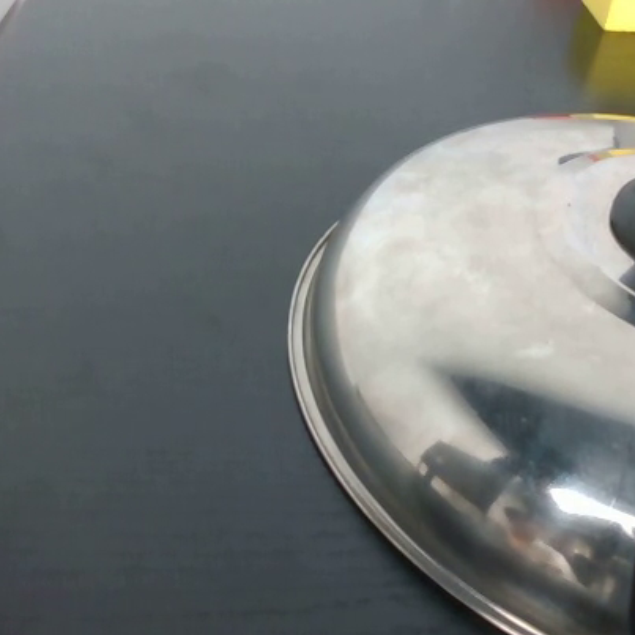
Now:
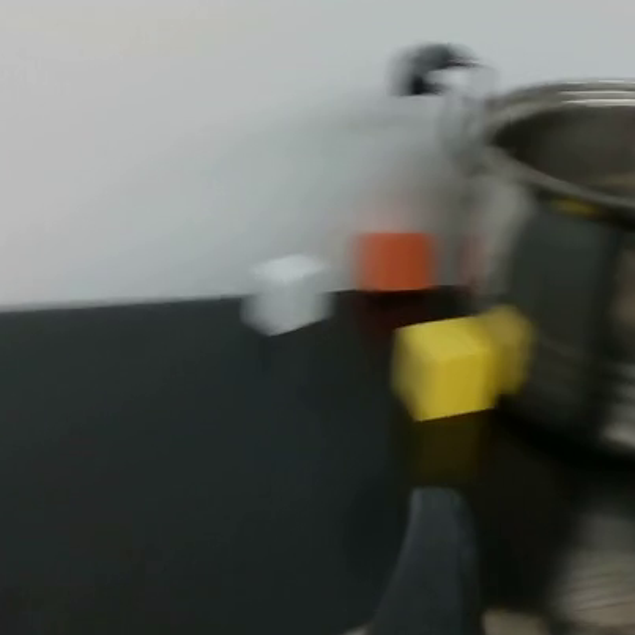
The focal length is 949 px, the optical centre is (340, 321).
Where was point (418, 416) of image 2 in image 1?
[606, 26]
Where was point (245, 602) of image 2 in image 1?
[418, 116]
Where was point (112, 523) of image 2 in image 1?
[297, 44]
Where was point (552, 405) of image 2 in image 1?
out of view
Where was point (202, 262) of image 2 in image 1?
out of view
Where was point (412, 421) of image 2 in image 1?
[592, 28]
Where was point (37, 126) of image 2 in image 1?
out of view
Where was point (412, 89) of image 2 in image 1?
out of view
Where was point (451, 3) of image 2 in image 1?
out of view
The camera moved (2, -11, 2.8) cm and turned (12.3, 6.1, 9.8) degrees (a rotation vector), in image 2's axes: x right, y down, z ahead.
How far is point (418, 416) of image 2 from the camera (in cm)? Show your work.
In image 1: (606, 26)
Lens distortion: small
Corrected for the turn = (606, 26) rotated by (-12.3, -6.1, -9.8) degrees = (457, 212)
Shift in y = 212 - 416 = -204 px
Pixels from centre = 212 - 321 = -109 px
Depth = (focal length · move down - pixels from centre · move ahead) / shift = (949 · (-11) - (-109) · 2.8) / (-204) = (-10439 - (-305.2)) / (-204) = -10133.8 / (-204) = 49.7 cm
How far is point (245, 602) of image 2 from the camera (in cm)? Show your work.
In image 1: (418, 116)
Lens distortion: small
Corrected for the turn = (418, 116) rotated by (-12.3, -6.1, -9.8) degrees = (298, 321)
Shift in y = 321 - 602 = -281 px
Pixels from centre = 321 - 321 = 0 px
Depth = (focal length · move down - pixels from centre · move ahead) / shift = (949 · (-11) - 0 · 2.8) / (-281) = (-10439 - 0) / (-281) = -10439 / (-281) = 37.1 cm
